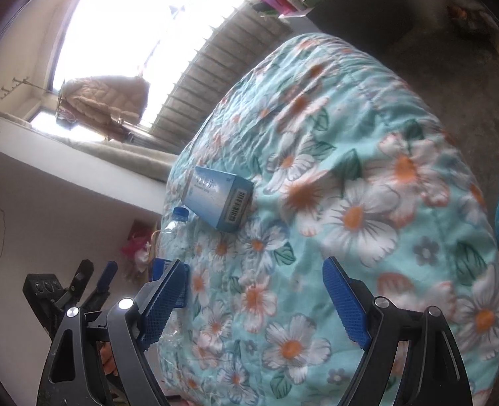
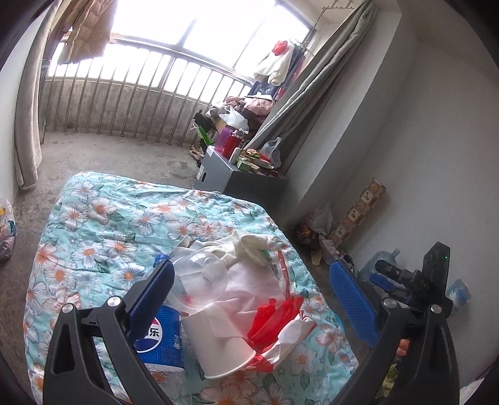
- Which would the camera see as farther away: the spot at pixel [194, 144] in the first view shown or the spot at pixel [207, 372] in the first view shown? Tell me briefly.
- The spot at pixel [194, 144] in the first view shown is the farther one.
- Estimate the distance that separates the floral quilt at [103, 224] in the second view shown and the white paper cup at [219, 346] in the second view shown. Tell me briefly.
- Approximately 11.4 inches.
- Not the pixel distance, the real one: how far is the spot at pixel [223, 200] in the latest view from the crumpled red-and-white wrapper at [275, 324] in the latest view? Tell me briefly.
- Close to 14.4 inches.
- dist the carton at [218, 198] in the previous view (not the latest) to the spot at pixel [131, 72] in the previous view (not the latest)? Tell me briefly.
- Just about 89.0 inches.
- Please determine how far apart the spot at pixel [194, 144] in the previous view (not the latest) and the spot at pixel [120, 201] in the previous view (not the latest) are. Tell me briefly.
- My estimate is 37.4 inches.
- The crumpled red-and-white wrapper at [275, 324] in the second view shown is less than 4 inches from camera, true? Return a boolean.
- false
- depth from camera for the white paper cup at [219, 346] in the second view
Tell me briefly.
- Estimated at 6.6 inches.
